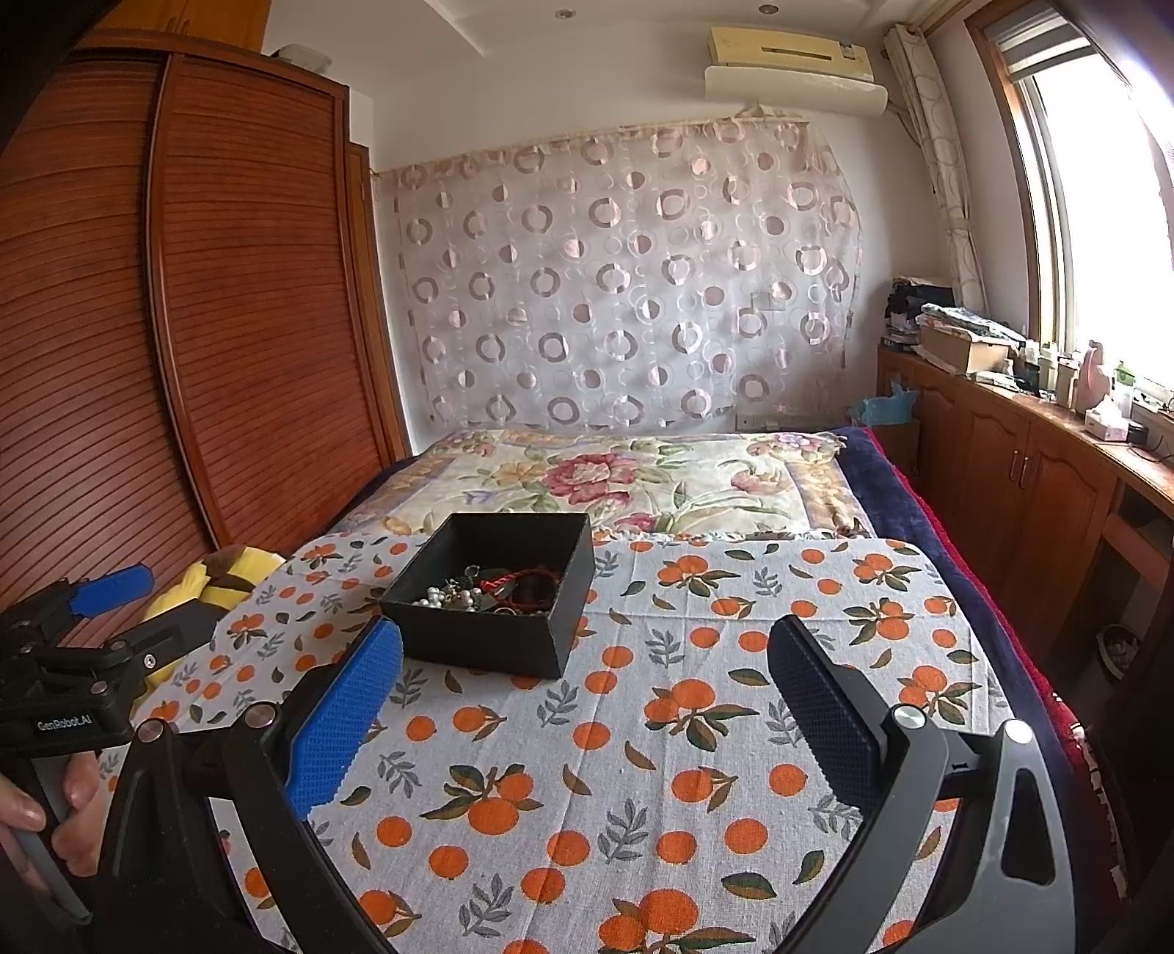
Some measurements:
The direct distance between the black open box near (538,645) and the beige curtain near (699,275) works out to 198.5 cm.
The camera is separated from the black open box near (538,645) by 26.6 cm.
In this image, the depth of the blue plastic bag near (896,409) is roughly 149.4 cm.
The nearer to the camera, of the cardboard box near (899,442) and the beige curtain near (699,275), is the cardboard box.
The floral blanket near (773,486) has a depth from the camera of 106.5 cm.
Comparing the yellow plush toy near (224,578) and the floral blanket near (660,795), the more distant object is the yellow plush toy.
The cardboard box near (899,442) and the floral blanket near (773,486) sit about 93.7 cm from each other.
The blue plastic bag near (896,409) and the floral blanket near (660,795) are 185.2 cm apart.
